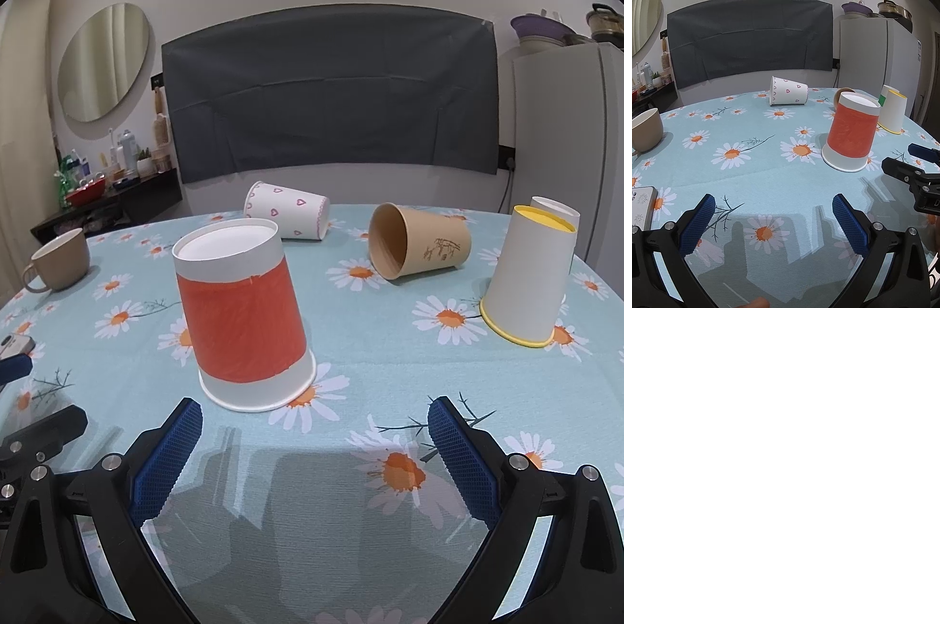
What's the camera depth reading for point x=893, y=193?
155 millimeters

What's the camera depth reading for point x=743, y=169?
185 millimeters

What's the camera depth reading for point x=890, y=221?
125 millimeters

